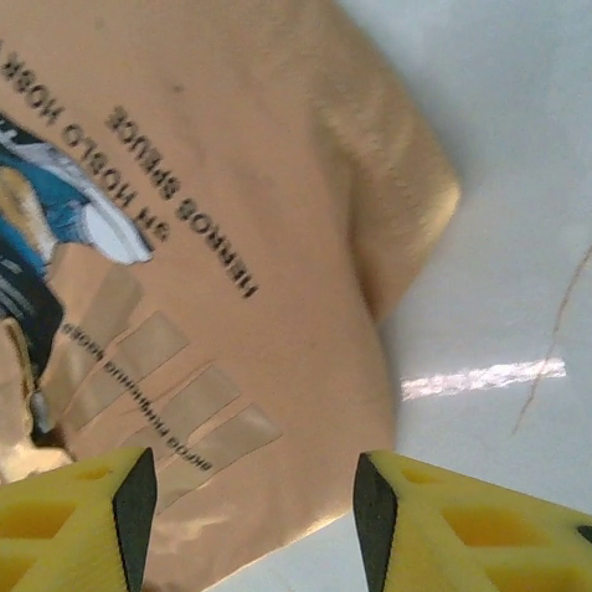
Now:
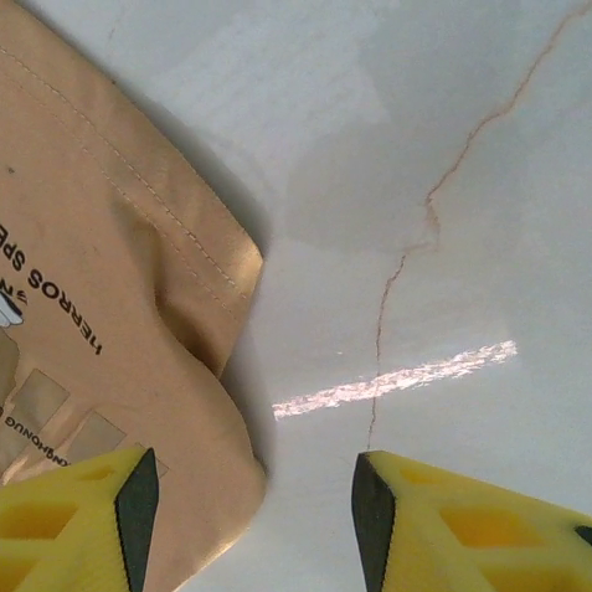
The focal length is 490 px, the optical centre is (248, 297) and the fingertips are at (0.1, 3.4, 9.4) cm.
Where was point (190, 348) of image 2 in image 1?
[358, 298]
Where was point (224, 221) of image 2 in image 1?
[432, 156]
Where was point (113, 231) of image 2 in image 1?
[300, 161]
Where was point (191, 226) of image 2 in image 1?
[396, 160]
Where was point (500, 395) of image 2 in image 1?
out of view
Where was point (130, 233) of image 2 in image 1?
[326, 164]
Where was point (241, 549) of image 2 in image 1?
[341, 526]
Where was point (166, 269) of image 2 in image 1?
[359, 207]
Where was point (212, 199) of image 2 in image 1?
[425, 129]
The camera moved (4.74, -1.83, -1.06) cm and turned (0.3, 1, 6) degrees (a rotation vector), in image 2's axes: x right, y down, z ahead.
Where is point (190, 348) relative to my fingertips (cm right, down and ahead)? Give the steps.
Same point in image 1: (358, 298)
Lens distortion: small
Corrected for the turn = (358, 298) rotated by (-0.3, -1, -6) degrees = (349, 290)
Shift in x = 349 − 190 = 159 px
Pixels from centre = 349 − 248 = 101 px
Depth = (focal length × move right − pixels from centre × move ahead) ÷ shift = (490 × 4.74 − 101 × (-1.06)) ÷ 159 = (2322.6 − (-107.06)) ÷ 159 = 2429.66 ÷ 159 = 15.3 cm
Right of the camera = (x − centre x) × depth ÷ focal length = (190 − 248) × 15.3 ÷ 490 = -1.8 cm
Down from the camera = (y − centre y) × depth ÷ focal length = (348 − 297) × 15.3 ÷ 490 = 1.6 cm
Offset = (right, down, depth) − fingertips = (-1.8, 1.6, 15.3) − (0.1, 3.4, 9.4) = (-1.9, -1.8, 5.9) cm
If I closed now, would that point be between the fingertips? no
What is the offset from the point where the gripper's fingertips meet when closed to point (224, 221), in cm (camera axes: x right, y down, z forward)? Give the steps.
Same point in image 1: (432, 156)
Lens distortion: small
Corrected for the turn = (432, 156) rotated by (-0.3, -1, -6) degrees = (407, 142)
Shift in x = 407 − 224 = 183 px
Pixels from centre = 407 − 248 = 159 px
Depth = (focal length × move right − pixels from centre × move ahead) ÷ shift = (490 × 4.74 − 159 × (-1.06)) ÷ 183 = (2322.6 − (-168.54)) ÷ 183 = 2491.14 ÷ 183 = 13.6 cm
Right of the camera = (x − centre x) × depth ÷ focal length = (224 − 248) × 13.6 ÷ 490 = -0.7 cm
Down from the camera = (y − centre y) × depth ÷ focal length = (221 − 297) × 13.6 ÷ 490 = -2.1 cm
Offset = (right, down, depth) − fingertips = (-0.7, -2.1, 13.6) − (0.1, 3.4, 9.4) = (-0.8, -5.5, 4.2) cm
If I closed now, would that point be between the fingertips? no
